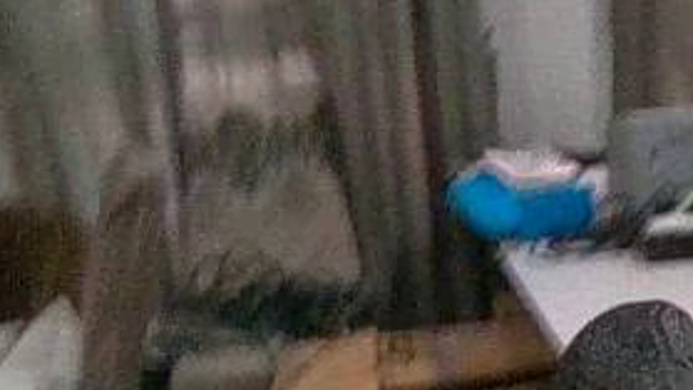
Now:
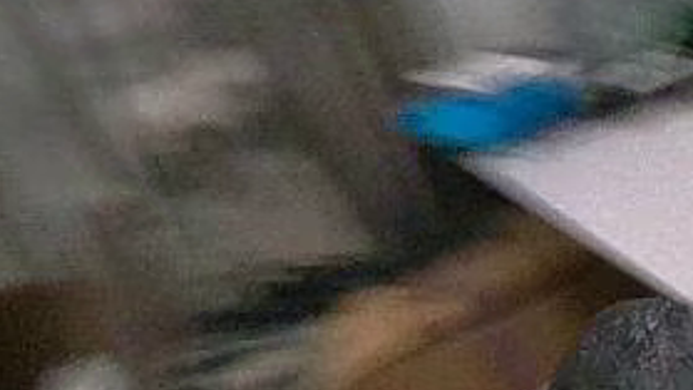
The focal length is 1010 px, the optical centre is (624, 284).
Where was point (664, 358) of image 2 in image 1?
on the gripper
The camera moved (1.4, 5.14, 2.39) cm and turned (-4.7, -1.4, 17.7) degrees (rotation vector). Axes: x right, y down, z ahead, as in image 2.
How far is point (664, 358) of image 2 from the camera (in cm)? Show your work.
Match in image 1: it moves with the camera, so can't triangulate
Estimated depth ~ 7.9 cm
